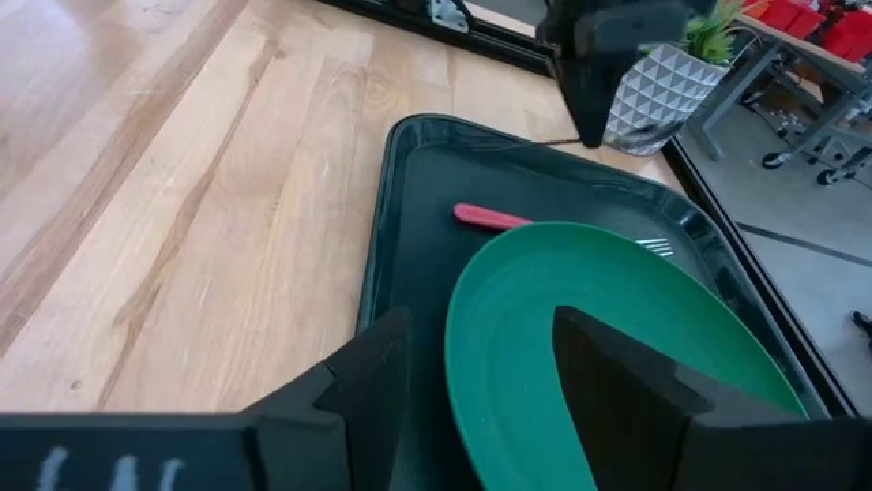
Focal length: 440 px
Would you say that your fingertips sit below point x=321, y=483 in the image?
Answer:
No.
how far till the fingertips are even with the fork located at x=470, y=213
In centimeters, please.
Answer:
24.7cm in the pointing direction.
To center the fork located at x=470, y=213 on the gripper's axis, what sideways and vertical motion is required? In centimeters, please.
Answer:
You'd move 1.5cm to the right and 4.2cm down.
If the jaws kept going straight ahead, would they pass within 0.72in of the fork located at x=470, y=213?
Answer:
no
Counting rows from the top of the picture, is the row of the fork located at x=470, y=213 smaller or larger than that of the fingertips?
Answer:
The row number is smaller for the fork located at x=470, y=213.
